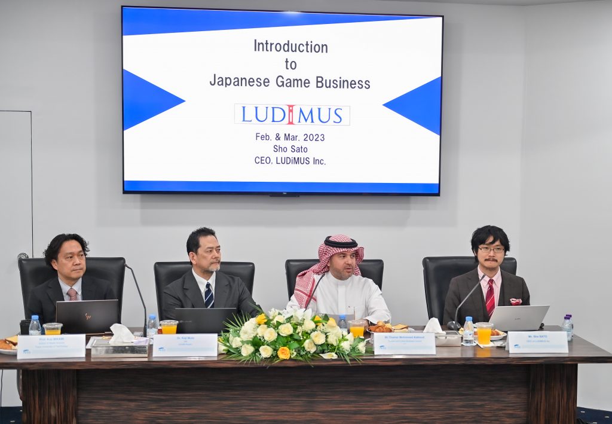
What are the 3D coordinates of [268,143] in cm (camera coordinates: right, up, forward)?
(-25, 45, 410)

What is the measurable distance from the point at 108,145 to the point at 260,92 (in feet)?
3.45

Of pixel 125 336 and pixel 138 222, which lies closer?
pixel 125 336

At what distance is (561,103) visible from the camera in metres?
4.20

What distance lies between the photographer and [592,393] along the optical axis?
4203 mm

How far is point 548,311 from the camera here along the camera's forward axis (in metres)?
4.27

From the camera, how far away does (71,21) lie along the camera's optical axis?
13.1 feet

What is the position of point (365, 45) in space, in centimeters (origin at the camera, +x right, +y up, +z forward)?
(39, 110, 412)

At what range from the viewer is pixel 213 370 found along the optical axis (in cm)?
248

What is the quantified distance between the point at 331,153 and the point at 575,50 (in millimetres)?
1769

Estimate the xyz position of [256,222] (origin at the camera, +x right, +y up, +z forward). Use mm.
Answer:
(-336, -72, 4195)

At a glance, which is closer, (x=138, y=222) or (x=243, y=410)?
(x=243, y=410)

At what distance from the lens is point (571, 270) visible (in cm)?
423

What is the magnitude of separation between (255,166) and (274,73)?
2.03 ft

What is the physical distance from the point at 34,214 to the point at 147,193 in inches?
29.8

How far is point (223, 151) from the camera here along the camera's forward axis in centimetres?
406

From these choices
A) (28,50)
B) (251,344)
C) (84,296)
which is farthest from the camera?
(28,50)

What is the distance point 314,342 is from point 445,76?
2530mm

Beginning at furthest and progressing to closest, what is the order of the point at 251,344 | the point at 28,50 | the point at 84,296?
the point at 28,50 > the point at 84,296 > the point at 251,344

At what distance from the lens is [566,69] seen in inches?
164

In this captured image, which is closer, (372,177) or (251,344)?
(251,344)

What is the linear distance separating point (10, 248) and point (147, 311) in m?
0.96

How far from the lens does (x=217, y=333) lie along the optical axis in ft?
8.61
